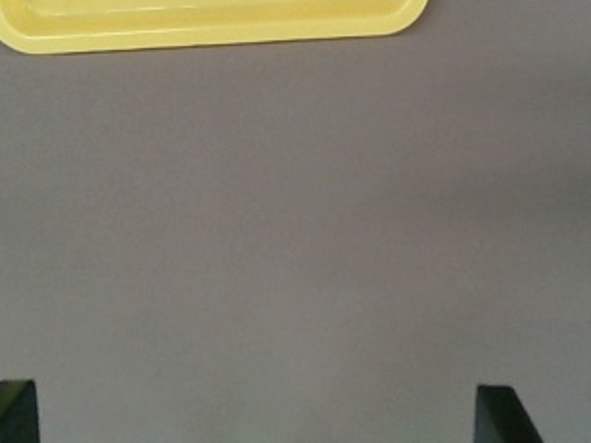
point-to-point distance the surface at <210, 409>–the surface at <58, 338>: 0.154 meters
the surface at <288, 150> depth value: 0.612 meters
the surface at <129, 167> distance to camera: 0.621 meters
the surface at <192, 311> depth value: 0.676 meters
distant one of the surface at <210, 409>, the surface at <37, 108>: the surface at <210, 409>
3D distance between the surface at <37, 108> and the surface at <129, 167>: 0.088 meters
the surface at <58, 338> camera distance: 0.691 meters
